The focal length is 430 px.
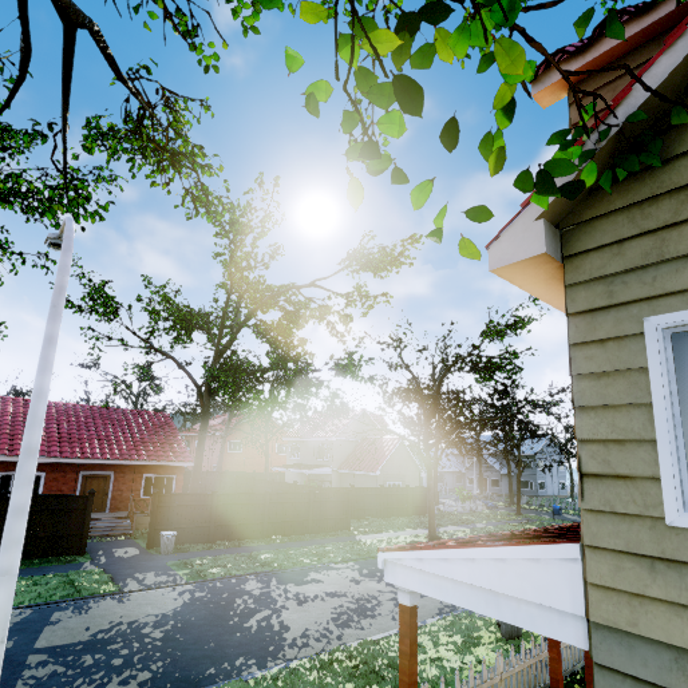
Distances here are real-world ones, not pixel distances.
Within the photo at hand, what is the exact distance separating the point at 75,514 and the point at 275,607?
32.7ft

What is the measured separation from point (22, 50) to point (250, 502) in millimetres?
20472

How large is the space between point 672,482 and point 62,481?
2655cm

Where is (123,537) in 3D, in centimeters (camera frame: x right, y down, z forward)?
(-1081, 951, 1992)

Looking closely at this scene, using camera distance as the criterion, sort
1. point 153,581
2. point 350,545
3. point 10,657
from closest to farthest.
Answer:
point 10,657
point 153,581
point 350,545

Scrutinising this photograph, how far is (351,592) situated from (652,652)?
13990 mm

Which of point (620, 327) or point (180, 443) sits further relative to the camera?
point (180, 443)

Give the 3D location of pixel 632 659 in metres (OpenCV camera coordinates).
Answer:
(1.86, 2.06, 2.77)

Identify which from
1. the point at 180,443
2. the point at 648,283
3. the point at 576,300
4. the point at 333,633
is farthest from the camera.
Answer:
the point at 180,443

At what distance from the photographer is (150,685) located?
8.03m

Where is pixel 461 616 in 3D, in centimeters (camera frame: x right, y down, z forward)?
(357, 845, 1297)

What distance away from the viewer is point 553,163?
2198mm

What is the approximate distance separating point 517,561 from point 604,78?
4.44 m

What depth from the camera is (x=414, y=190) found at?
7.91 feet

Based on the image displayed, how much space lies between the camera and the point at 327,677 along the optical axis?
28.2 ft

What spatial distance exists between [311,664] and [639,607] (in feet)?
29.0

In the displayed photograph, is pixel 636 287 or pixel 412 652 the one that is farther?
pixel 412 652

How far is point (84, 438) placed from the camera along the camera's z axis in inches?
938

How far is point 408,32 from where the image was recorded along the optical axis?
226cm

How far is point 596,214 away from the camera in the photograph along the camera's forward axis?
358 centimetres

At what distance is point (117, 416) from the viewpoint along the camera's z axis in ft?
90.9

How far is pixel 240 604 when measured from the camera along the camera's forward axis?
1286cm

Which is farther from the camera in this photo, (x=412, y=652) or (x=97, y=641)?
(x=97, y=641)
